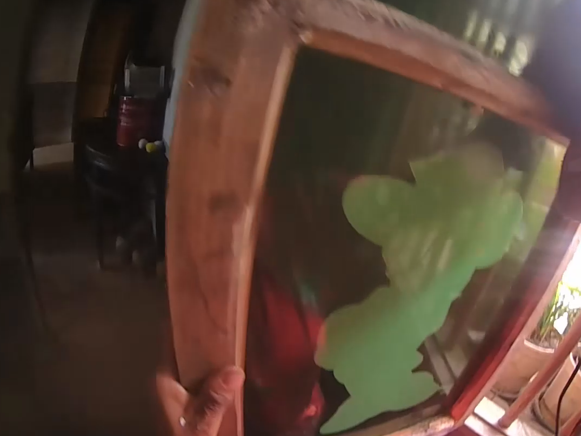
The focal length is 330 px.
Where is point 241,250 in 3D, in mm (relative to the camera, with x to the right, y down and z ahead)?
(-27, 17, 176)

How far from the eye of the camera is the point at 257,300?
423 millimetres

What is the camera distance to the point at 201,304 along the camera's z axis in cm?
18.3

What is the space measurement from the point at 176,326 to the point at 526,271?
0.409m

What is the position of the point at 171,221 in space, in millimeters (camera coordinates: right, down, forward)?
(-60, 1, 157)

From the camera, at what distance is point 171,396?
0.660 feet

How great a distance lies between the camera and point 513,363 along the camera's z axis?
1.840ft

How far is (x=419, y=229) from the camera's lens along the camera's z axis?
24.0 cm

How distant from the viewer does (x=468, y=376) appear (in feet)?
1.395

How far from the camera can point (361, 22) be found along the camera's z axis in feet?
0.440

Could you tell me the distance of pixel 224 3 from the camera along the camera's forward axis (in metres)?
0.117

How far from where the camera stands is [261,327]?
416mm

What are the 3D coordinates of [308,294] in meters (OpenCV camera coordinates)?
(0.024, 0.110, 0.474)
